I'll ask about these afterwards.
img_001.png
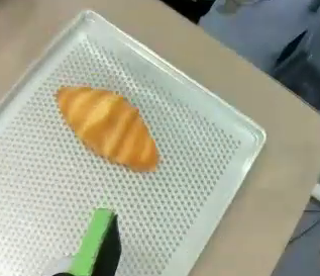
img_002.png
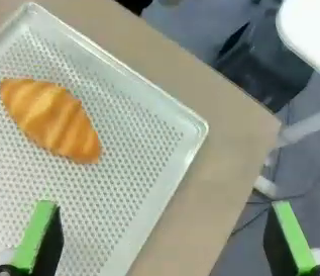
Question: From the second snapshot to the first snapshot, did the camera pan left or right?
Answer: left

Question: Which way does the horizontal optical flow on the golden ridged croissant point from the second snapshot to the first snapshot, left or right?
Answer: right

